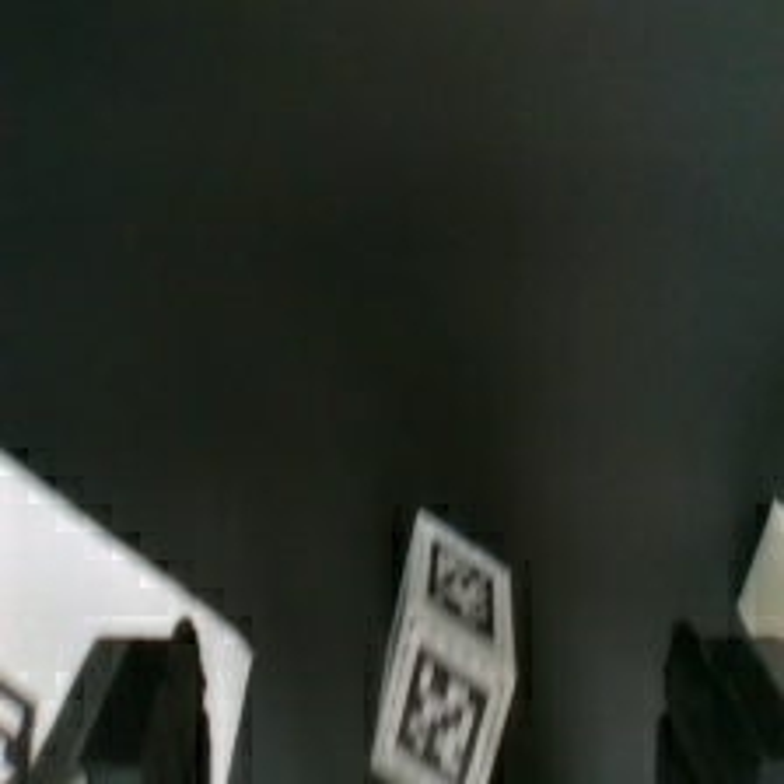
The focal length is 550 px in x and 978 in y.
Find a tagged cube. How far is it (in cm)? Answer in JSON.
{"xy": [449, 649], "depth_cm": 14.7}
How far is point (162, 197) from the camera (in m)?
0.169
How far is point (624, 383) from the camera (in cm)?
16.0
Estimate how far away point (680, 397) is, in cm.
15.8
